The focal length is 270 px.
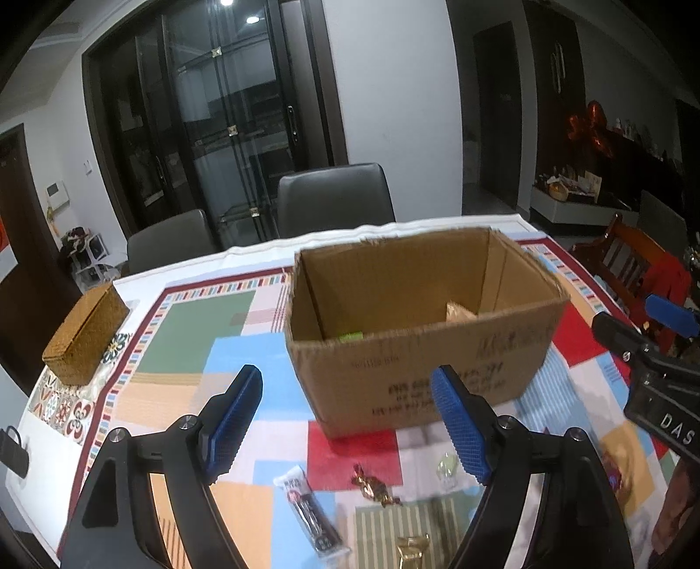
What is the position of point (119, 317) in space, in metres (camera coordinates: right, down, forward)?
(-0.570, 0.050, 0.496)

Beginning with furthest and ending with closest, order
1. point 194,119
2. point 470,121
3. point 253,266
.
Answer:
1. point 470,121
2. point 194,119
3. point 253,266

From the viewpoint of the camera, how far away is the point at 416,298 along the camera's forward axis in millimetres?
333

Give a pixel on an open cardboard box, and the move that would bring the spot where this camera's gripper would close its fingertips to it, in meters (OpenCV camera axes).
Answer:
[420,350], offset (0.050, 0.001, 0.047)

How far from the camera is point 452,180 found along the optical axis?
4.120 feet

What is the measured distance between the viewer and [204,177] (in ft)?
4.352

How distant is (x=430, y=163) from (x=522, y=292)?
1200 mm

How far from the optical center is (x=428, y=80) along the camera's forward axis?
0.926 meters

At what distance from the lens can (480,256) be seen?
0.302 m

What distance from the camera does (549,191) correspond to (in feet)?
5.389

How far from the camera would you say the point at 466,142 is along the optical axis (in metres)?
2.763

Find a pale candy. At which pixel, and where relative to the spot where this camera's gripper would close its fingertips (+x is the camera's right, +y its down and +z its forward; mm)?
[449,466], offset (101, 131, 83)

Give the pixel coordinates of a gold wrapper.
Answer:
(411,552)

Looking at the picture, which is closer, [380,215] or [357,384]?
[357,384]

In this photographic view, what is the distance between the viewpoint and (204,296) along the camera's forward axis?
52.9 centimetres

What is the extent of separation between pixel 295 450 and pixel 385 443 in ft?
0.325

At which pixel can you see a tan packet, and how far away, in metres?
[457,312], 0.328 metres

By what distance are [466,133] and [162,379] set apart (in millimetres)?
3731

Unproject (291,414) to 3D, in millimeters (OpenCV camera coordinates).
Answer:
(-67, 139, 296)

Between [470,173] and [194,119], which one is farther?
[470,173]

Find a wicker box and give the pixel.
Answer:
(85, 332)

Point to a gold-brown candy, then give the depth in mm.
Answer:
(372, 483), 208 mm

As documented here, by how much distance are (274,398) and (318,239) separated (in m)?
0.425
